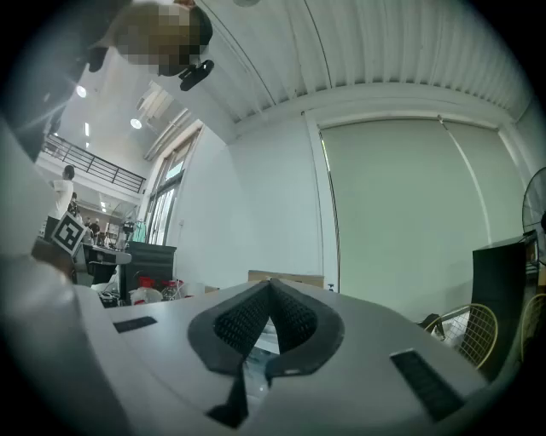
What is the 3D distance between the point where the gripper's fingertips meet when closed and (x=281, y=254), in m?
0.907

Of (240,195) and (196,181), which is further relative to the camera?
(196,181)

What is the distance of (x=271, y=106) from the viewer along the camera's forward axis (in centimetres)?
136.3

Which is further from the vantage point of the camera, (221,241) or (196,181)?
(196,181)

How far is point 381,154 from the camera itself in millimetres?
951

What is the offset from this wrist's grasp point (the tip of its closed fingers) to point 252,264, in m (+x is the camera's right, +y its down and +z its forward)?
(-0.164, 0.360, 0.951)

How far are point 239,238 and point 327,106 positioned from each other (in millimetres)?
1729

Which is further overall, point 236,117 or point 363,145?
point 236,117

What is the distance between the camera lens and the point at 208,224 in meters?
1.441

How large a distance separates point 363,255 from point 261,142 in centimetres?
154.8

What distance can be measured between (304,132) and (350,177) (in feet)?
2.185

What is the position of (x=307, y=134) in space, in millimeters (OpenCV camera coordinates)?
(358, -844, 1178)

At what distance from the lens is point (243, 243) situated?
115.3 cm

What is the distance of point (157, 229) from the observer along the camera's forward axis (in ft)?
9.186

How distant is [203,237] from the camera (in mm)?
1428

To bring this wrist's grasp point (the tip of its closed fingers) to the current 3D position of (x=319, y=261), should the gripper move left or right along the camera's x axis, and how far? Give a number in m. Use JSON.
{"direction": "right", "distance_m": 0.334}

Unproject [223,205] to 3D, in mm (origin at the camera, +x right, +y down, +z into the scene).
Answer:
(-552, -121, 1396)

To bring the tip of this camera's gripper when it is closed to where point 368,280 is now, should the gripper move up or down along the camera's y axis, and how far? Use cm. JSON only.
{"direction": "down", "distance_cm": 43.5}

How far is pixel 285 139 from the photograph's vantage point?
127.9 centimetres

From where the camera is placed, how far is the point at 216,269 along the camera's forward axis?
122.1 cm

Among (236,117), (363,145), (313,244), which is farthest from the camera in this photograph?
(236,117)

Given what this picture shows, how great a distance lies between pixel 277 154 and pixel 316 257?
104.7 cm

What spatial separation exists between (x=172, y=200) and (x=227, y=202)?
2324 millimetres

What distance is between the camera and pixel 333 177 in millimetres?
1113

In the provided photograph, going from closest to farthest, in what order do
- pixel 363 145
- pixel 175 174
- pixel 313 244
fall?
pixel 313 244
pixel 363 145
pixel 175 174

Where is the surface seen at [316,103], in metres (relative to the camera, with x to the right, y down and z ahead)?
(0.506, -1.302, 1.155)

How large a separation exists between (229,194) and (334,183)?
3.598 feet
